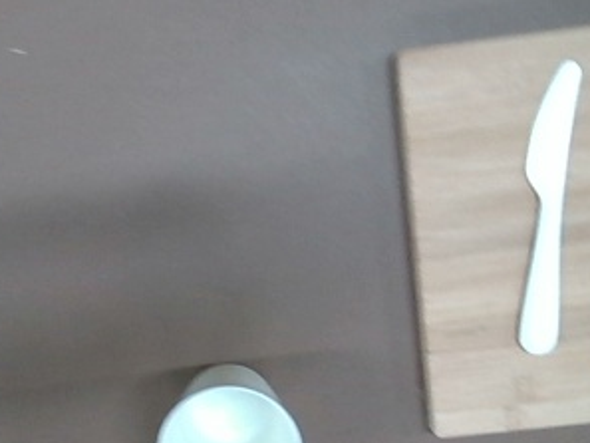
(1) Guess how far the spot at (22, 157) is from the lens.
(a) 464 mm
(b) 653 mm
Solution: a
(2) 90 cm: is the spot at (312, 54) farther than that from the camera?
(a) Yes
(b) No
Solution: b
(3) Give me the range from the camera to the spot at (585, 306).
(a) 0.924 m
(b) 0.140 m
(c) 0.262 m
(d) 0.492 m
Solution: d
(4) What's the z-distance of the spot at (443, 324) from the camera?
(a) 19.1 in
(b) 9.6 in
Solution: a
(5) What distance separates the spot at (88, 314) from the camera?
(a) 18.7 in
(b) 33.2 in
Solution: a
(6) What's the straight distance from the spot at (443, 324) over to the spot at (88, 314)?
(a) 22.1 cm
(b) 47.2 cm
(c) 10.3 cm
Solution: a
